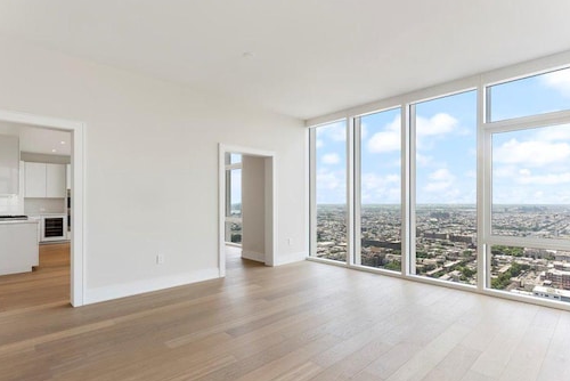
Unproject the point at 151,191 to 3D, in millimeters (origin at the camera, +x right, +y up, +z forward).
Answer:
(-1754, -9, 4000)

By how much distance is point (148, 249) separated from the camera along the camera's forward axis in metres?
3.96

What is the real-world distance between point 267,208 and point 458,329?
3533 mm

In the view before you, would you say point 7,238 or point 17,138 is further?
point 17,138

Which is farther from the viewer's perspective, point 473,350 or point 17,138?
point 17,138

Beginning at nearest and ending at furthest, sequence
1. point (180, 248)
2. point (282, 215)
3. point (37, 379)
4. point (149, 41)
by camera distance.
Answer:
point (37, 379) < point (149, 41) < point (180, 248) < point (282, 215)

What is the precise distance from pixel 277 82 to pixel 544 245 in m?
3.78

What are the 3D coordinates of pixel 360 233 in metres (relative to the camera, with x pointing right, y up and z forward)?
(1.32, -0.75, 5.42)

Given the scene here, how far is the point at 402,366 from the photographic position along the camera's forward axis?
2.22 metres

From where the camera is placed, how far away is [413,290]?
4077 mm

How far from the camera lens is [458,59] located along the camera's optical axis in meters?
3.58

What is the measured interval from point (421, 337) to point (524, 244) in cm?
203

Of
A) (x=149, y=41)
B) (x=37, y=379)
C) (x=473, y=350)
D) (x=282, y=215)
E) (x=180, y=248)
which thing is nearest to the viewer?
(x=37, y=379)

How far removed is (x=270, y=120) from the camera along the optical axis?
18.1 ft

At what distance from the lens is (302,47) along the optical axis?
3241 mm

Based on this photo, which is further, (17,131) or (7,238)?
(17,131)

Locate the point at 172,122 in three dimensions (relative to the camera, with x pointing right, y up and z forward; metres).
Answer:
(-1.55, 0.93, 4.22)

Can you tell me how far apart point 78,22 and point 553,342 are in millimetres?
4960

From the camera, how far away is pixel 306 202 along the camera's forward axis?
6142 millimetres

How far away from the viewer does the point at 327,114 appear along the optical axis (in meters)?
5.79

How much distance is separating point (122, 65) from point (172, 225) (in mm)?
2075

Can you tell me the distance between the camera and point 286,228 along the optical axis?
19.0 ft

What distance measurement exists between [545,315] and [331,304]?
7.20 feet
